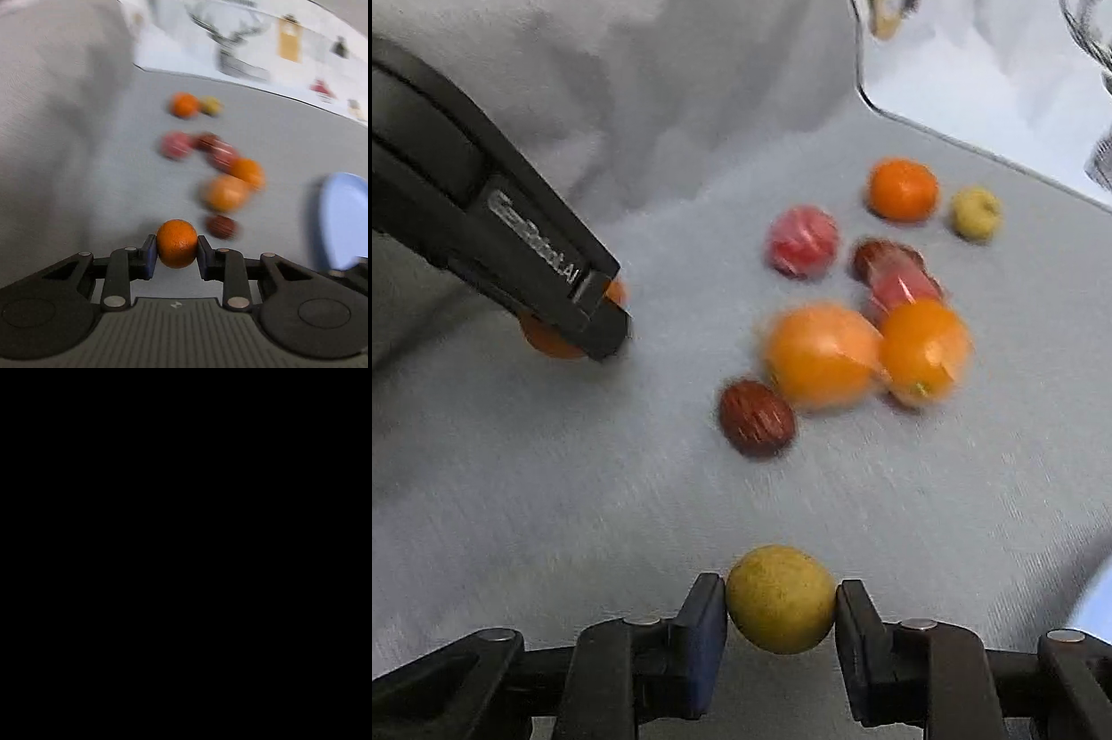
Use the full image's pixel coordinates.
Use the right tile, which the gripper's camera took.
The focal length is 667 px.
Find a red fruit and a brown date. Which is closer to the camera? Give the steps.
Red fruit: at (804, 242), depth ≈ 28.3 cm
Brown date: at (756, 417), depth ≈ 22.2 cm
Compare the depths: 22.2 < 28.3
Closer to the camera: brown date
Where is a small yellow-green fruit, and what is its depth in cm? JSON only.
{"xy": [779, 598], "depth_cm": 13.4}
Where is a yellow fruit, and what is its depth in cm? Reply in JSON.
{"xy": [975, 213], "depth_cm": 31.3}
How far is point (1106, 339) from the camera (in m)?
0.281
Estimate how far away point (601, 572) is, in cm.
19.9
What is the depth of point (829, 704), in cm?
17.5
